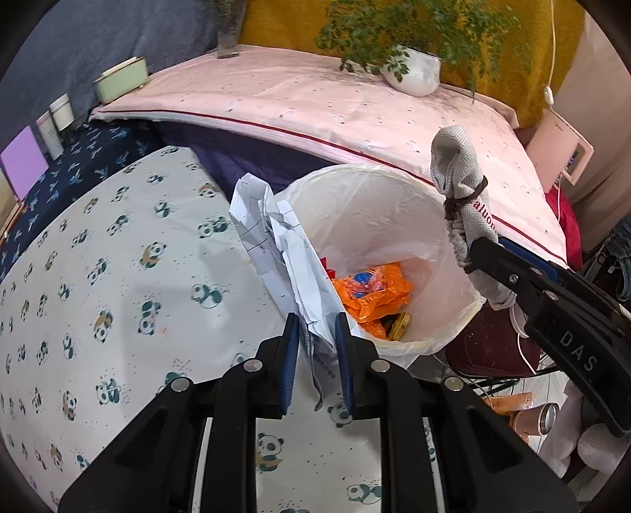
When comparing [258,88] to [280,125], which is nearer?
[280,125]

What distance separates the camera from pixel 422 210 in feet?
1.062

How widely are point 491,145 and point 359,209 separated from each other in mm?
400

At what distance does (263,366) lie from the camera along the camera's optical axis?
0.076m

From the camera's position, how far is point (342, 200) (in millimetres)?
345

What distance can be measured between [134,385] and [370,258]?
415 mm

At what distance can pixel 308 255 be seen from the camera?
4.93 inches

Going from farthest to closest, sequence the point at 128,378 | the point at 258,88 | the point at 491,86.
the point at 491,86 → the point at 258,88 → the point at 128,378

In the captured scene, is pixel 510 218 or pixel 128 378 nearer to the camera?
pixel 128 378

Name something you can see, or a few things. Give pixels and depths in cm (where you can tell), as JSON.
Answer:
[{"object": "panda-print table", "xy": [118, 276], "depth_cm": 20.4}, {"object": "pouch", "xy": [462, 197], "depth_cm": 11.4}, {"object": "white-lined trash bin", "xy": [442, 245], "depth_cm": 31.3}, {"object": "crumpled white paper", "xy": [275, 245]}]

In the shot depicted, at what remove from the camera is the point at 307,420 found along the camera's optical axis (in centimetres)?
15.7

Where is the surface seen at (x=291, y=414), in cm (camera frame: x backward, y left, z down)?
(-15.9, 2.0, 12.3)

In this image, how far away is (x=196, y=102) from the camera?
0.360 metres

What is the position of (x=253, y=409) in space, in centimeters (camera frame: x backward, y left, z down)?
(-6.3, 1.9, 4.8)

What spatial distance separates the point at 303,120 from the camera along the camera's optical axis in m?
0.324

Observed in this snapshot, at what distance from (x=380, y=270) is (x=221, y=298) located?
27.9cm

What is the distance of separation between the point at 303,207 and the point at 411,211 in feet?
0.543

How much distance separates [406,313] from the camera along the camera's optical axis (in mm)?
359
